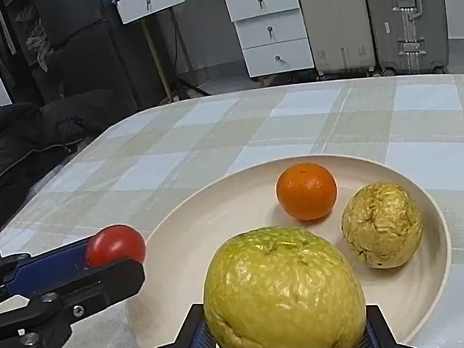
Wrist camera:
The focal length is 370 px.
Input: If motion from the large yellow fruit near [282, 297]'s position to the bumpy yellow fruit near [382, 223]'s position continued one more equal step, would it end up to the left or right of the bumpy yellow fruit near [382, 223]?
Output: right
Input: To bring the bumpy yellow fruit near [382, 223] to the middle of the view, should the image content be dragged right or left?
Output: left
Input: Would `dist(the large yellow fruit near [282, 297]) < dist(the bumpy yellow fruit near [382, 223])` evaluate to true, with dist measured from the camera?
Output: yes
